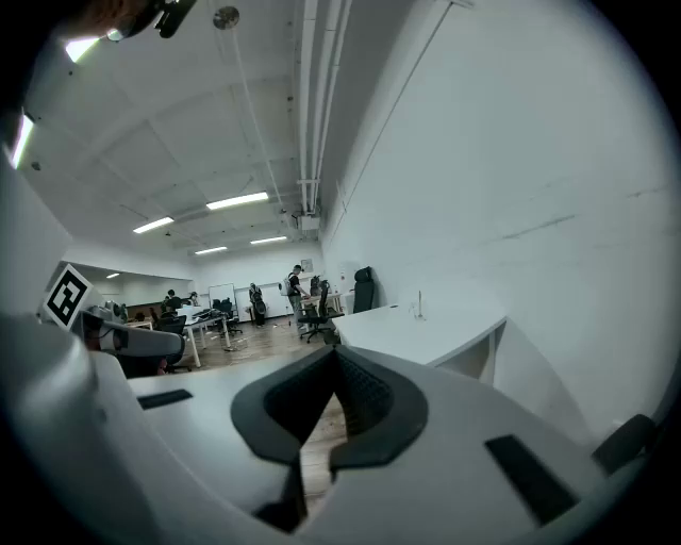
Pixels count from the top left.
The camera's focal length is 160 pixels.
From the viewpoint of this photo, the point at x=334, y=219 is 332 cm away.
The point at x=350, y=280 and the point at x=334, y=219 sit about 160 cm from each other.
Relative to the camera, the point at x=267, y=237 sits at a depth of 510 cm.
